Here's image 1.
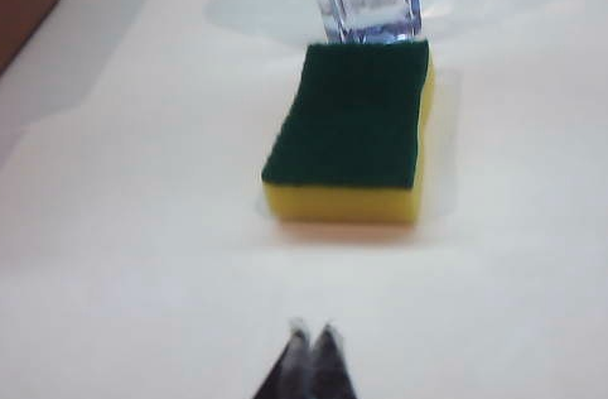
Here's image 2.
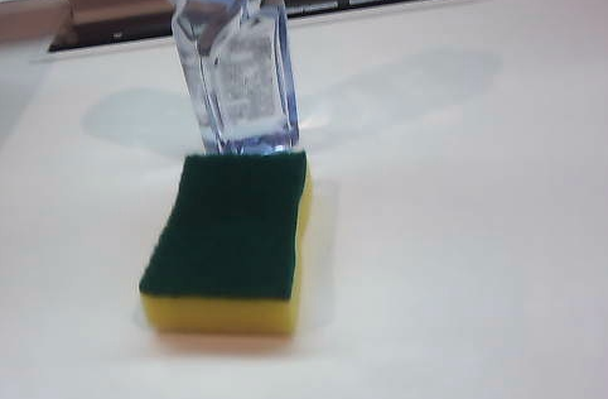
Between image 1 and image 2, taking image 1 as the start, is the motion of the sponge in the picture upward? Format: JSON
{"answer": "no"}
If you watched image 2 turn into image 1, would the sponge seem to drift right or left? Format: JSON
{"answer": "right"}
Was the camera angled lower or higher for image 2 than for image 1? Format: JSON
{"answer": "higher"}
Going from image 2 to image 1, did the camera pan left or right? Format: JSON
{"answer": "left"}
